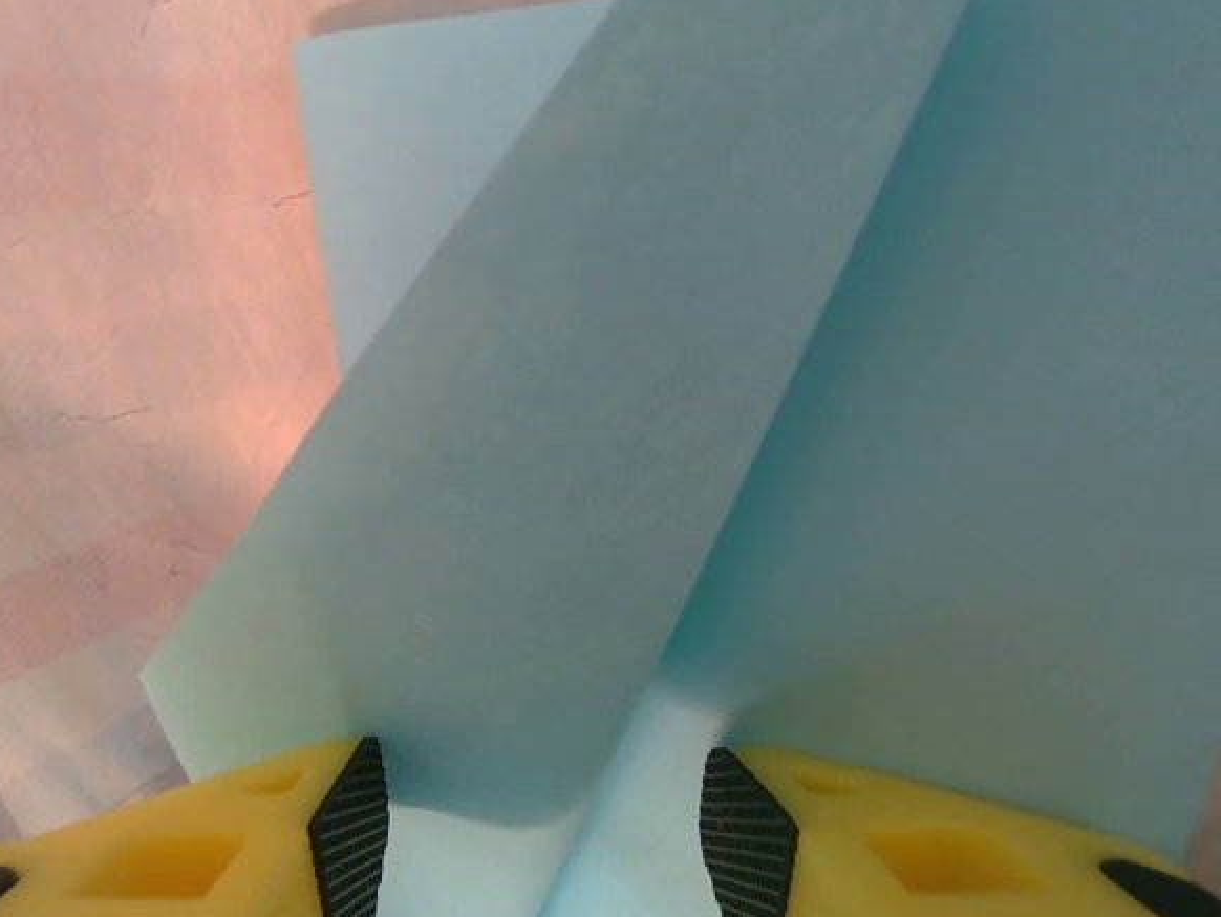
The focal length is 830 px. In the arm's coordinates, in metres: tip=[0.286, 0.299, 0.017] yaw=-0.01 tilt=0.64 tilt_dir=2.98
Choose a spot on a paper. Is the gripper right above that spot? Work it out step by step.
Paper: at (718, 380)
Where the gripper would land: (553, 777)
Offset right in the image: about 0.017 m
Offset up in the image: about 0.049 m
Image right, in the arm's axes = (cos(yaw), sin(yaw)) = (cos(-0.01), sin(-0.01)) = (1.000, -0.010)
Image up, in the arm's axes = (-sin(yaw), cos(yaw)) = (0.010, 1.000)
Move = offset right * image right + offset up * image up = 0.017 * (1.000, -0.010) + 0.049 * (0.010, 1.000) = (0.017, 0.049) m
New position = tip + move = (0.286, 0.299) + (0.017, 0.049) = (0.303, 0.348) m
Distance to move = sqrt(0.017^2 + 0.049^2) = 0.052 m
Lined up (within 0.02 m)? 0.052 >= 0.02, so no
